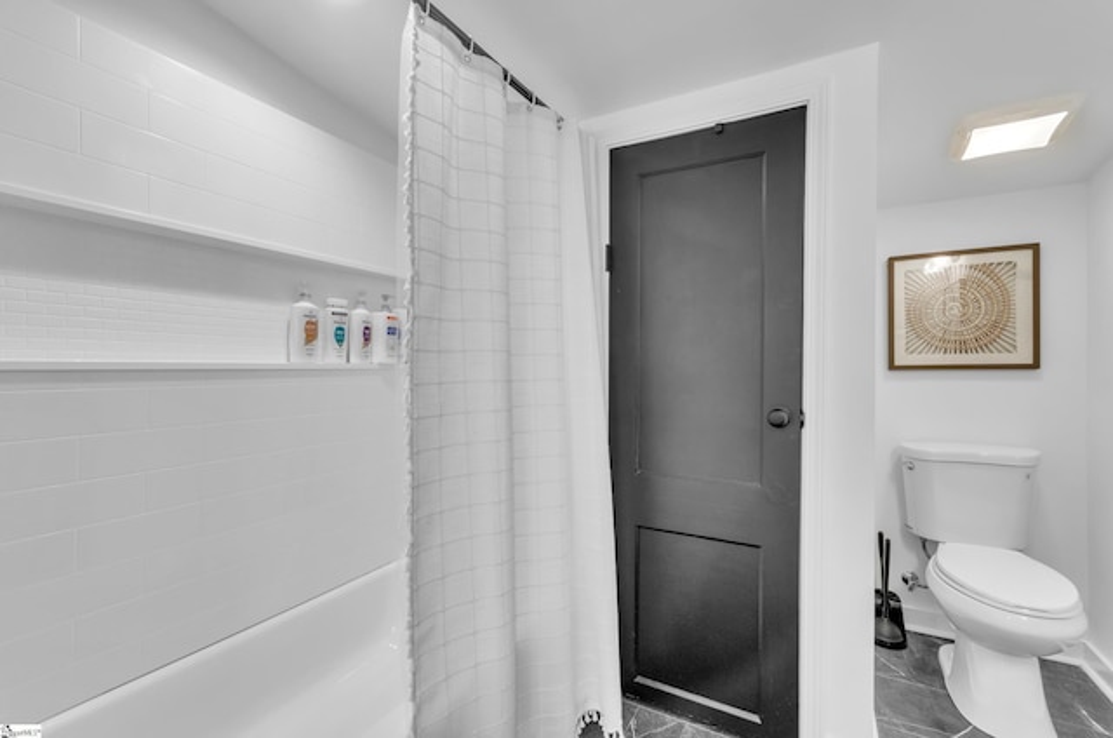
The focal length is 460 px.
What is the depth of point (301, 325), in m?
1.573
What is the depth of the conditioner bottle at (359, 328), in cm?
173.7
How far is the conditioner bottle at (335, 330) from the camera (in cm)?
167.0
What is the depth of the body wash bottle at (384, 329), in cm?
181.5
